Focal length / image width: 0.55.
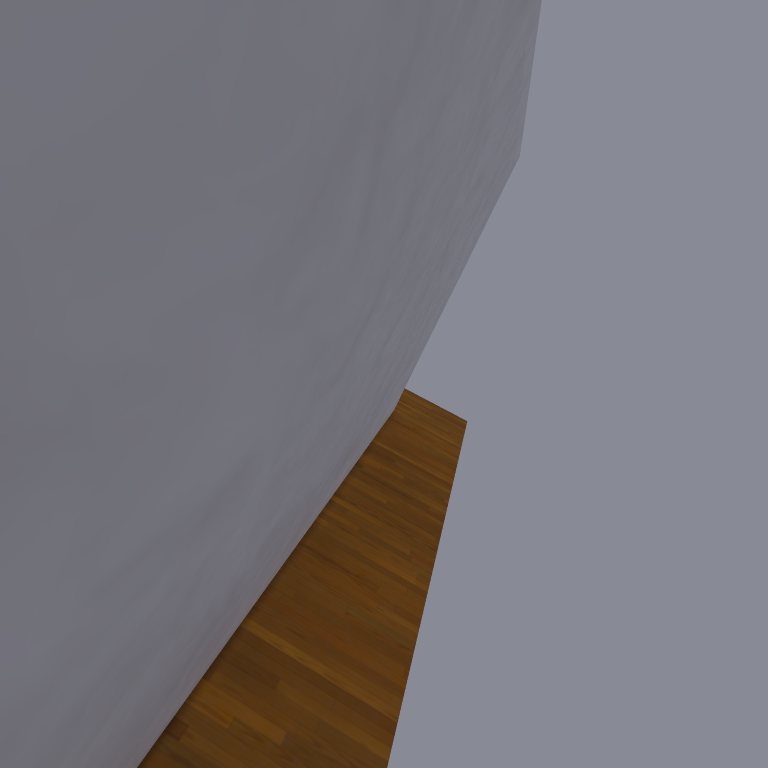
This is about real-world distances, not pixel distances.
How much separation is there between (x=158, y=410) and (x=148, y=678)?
978mm

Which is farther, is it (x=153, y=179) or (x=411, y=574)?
(x=411, y=574)

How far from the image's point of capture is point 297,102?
1.739ft

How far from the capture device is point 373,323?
159.2 centimetres

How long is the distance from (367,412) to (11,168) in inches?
98.97

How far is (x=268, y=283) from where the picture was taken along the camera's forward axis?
0.688 m

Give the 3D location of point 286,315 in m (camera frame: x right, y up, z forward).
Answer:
(-0.182, 0.128, 0.816)

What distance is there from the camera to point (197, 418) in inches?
27.11

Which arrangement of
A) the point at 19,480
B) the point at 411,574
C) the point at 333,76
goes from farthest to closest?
the point at 411,574
the point at 333,76
the point at 19,480

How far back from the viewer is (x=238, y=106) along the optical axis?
443mm

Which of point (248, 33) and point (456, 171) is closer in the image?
point (248, 33)

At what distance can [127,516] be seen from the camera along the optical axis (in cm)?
63.6

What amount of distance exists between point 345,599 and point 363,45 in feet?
8.500

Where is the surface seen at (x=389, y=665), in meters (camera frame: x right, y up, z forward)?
(0.029, -1.475, 2.289)

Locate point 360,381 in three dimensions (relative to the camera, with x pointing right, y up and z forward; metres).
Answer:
(-0.105, 0.011, 1.948)

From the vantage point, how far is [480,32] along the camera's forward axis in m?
1.074

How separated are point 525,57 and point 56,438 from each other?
217.7cm

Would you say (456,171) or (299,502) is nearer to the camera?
(456,171)

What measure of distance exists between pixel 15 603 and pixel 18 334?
354mm

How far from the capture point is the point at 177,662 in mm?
1347

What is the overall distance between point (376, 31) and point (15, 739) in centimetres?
116.1

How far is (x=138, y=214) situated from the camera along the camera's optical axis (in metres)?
0.393

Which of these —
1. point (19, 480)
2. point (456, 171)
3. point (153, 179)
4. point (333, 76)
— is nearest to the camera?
point (153, 179)
